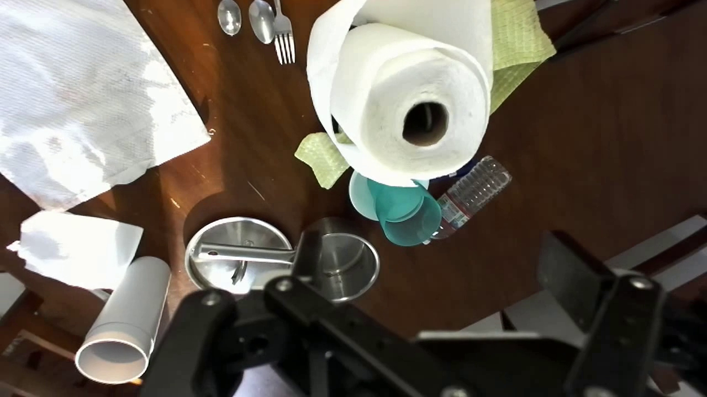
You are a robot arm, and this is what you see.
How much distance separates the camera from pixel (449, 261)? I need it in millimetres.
844 millimetres
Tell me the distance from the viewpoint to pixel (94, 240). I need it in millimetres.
656 millimetres
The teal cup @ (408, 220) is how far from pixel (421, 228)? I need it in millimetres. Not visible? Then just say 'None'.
23 millimetres
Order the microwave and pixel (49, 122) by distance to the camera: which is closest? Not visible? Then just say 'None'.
None
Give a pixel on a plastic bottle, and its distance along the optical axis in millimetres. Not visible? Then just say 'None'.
(469, 196), 713 millimetres
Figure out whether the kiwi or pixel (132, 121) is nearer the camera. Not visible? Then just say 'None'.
None
